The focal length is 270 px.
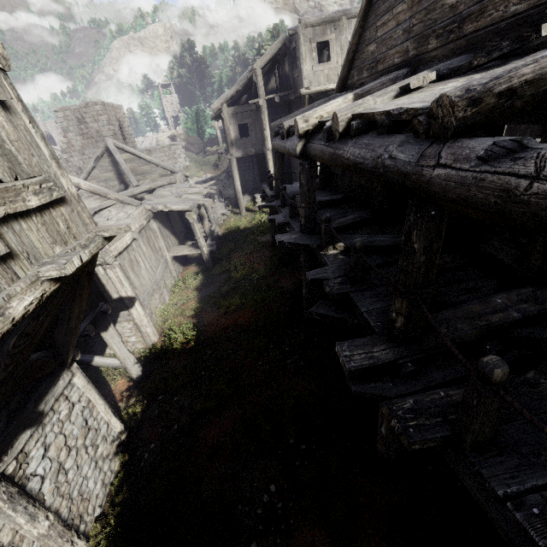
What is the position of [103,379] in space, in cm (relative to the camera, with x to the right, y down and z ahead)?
(-639, 401, 1030)

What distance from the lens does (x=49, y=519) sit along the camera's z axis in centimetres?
489

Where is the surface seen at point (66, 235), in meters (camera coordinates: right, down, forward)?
(-3.09, -0.57, 4.08)

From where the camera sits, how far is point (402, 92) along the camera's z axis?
4285 mm

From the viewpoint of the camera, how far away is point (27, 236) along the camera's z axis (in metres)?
3.42

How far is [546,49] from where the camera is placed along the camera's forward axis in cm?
246

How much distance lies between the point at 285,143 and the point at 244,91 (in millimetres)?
15870

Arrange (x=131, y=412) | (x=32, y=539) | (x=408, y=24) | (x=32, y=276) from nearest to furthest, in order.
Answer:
(x=32, y=276) < (x=32, y=539) < (x=408, y=24) < (x=131, y=412)

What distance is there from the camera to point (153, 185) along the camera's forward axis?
16.9 meters

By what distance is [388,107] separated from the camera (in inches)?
138

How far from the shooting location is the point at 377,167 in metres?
3.39

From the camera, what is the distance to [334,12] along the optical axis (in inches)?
543

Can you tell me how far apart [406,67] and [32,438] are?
1067 centimetres

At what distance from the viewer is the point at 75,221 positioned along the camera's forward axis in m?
4.35

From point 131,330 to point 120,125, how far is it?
89.5 feet

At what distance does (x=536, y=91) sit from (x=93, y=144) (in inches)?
1301

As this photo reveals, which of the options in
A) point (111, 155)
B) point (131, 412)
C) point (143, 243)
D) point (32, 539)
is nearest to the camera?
point (32, 539)

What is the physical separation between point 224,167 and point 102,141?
13414mm

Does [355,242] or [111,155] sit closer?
[355,242]

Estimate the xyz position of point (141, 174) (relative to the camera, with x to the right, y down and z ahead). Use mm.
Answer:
(-10365, -7749, 21469)

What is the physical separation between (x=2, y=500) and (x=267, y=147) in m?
18.6

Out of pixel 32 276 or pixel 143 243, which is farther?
pixel 143 243

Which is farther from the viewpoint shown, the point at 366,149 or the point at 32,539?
the point at 32,539
